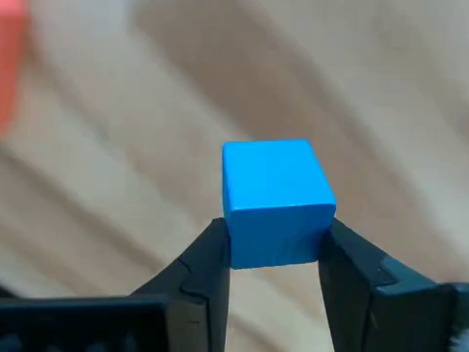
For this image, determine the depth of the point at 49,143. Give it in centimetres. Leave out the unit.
15.6
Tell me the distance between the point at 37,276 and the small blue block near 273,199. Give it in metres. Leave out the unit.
0.188
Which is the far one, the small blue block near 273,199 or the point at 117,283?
point at 117,283
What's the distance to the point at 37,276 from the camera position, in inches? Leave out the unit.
7.9
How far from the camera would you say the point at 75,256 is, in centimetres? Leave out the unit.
19.1
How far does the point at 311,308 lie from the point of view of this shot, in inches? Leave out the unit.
8.0
